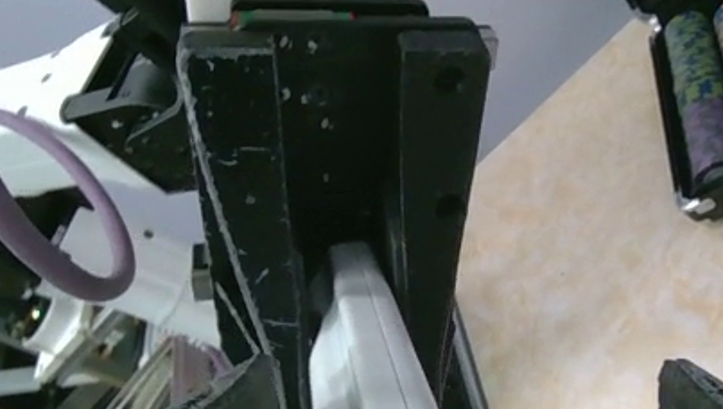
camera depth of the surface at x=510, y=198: 30.0 in
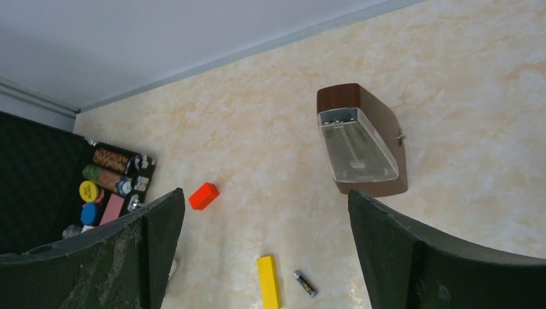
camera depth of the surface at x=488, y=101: 14.2 in
